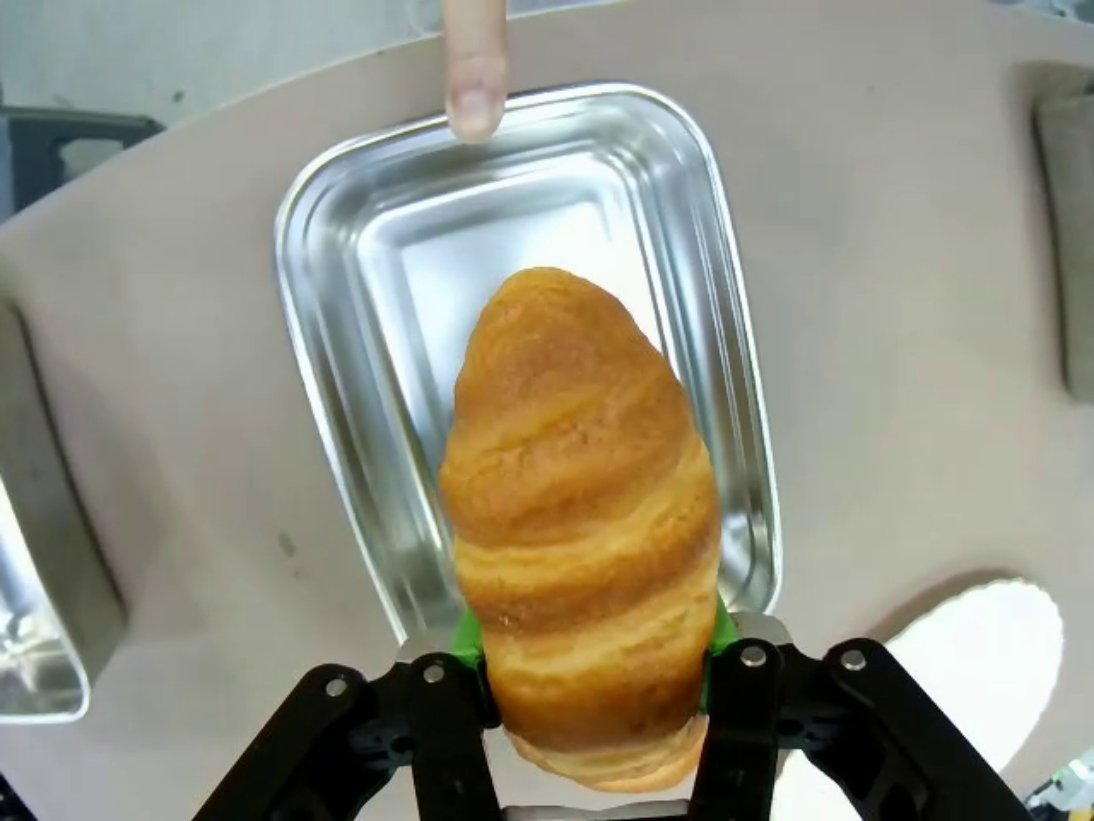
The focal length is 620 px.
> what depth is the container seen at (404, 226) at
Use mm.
Approximately 206 mm.
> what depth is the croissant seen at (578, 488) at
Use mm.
Approximately 99 mm.
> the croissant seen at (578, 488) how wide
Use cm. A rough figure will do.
5 cm wide.
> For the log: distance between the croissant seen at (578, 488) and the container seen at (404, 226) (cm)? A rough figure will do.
Close to 14 cm.
